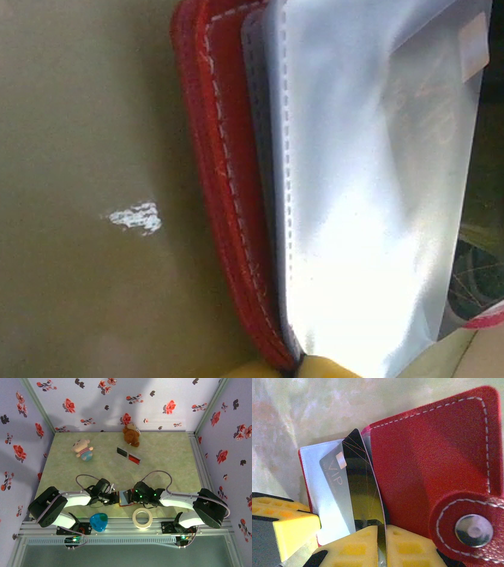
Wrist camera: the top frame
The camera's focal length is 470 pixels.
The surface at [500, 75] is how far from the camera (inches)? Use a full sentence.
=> Relative to the camera, the surface at [500, 75] sits at a depth of 3.7 inches.
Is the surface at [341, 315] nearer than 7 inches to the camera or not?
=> yes
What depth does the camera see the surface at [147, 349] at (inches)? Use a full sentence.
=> The surface at [147, 349] has a depth from the camera of 3.0 inches.
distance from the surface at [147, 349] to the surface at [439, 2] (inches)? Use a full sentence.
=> distance from the surface at [147, 349] to the surface at [439, 2] is roughly 2.9 inches
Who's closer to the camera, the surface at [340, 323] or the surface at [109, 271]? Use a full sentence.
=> Of the two, the surface at [340, 323] and the surface at [109, 271], the one nearest the camera is the surface at [109, 271].
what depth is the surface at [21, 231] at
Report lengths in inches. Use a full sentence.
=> Relative to the camera, the surface at [21, 231] sits at a depth of 2.4 inches.
